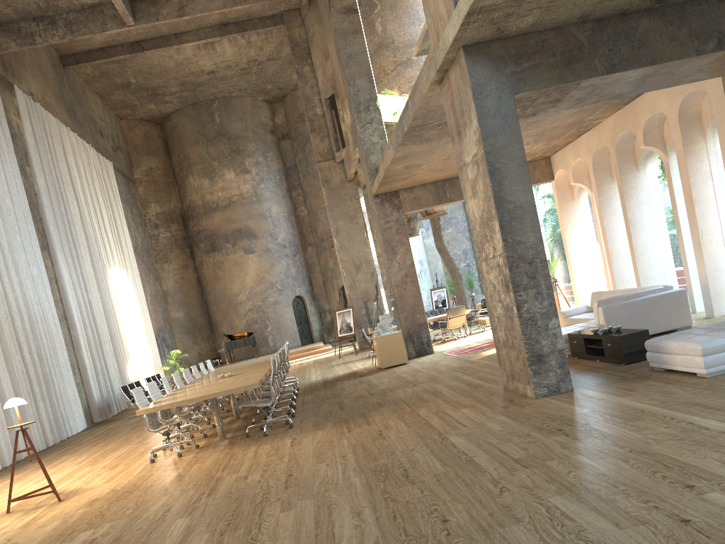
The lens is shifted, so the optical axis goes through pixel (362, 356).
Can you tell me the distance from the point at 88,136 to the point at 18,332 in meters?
11.6

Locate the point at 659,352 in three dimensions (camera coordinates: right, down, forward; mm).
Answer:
(3205, -41, 6715)

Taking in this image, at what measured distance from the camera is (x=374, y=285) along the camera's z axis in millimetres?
21280

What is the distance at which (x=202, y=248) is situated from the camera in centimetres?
2781

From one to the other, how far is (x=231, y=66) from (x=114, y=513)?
2212 centimetres

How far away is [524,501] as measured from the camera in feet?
12.7

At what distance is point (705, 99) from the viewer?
31.4ft

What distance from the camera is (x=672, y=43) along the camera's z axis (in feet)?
22.2

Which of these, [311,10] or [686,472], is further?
[311,10]

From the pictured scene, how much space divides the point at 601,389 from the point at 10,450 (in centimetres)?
1005

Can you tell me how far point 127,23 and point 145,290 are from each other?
463 inches

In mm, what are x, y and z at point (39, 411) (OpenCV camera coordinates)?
(-6559, 1116, 12627)

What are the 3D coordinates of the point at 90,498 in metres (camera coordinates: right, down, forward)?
(-3.06, 1.60, 7.00)

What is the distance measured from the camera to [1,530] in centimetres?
639

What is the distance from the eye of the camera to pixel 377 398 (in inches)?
377

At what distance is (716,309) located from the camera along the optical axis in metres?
9.96

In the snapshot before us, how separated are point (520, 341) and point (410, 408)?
1.84 meters

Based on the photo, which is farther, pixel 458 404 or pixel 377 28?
pixel 377 28

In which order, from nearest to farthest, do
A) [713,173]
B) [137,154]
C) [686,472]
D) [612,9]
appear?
1. [686,472]
2. [612,9]
3. [713,173]
4. [137,154]

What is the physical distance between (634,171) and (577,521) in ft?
33.6

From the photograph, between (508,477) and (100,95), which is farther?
(100,95)

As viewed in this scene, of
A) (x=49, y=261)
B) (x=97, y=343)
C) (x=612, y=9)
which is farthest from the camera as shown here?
(x=97, y=343)

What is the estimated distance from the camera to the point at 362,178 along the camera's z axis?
22.1 metres
